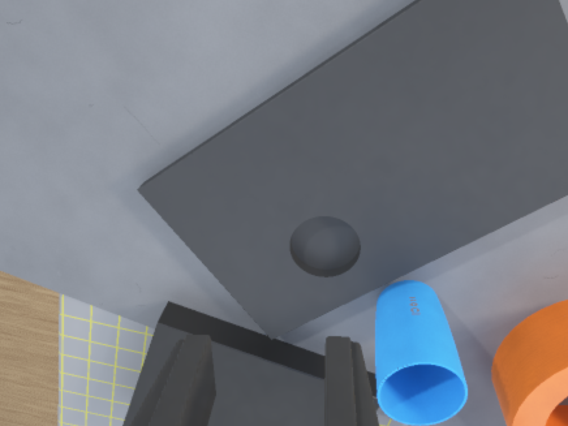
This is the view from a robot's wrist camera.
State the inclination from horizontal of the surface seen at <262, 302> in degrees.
0°

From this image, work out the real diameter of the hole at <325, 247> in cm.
4 cm

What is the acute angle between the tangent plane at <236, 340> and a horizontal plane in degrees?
90°

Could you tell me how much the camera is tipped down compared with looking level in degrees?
62°

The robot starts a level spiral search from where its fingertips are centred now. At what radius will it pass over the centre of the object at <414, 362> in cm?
13 cm

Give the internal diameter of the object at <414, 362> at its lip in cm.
4 cm

